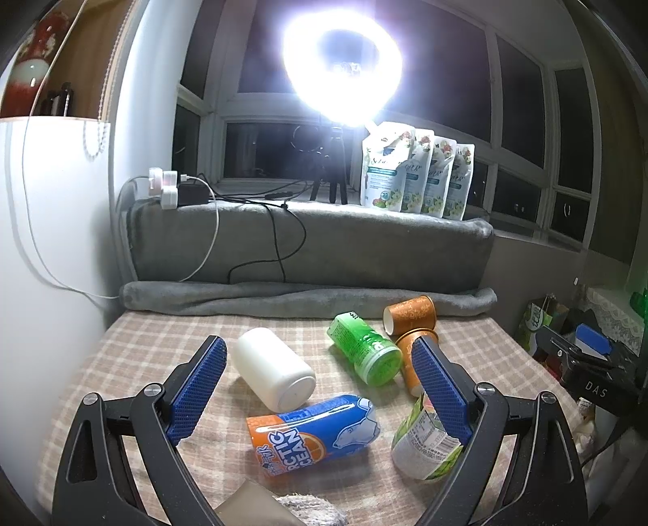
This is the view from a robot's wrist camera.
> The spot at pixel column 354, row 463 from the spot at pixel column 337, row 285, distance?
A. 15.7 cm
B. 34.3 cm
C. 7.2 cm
B
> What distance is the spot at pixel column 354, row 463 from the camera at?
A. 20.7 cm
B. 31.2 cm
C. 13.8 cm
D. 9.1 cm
A
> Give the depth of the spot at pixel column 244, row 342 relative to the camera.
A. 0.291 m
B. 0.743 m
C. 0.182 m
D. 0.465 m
A
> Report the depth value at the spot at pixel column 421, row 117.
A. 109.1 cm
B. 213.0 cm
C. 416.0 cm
A
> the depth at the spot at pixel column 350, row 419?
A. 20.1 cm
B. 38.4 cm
A
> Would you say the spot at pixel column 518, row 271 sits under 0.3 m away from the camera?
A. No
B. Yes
A
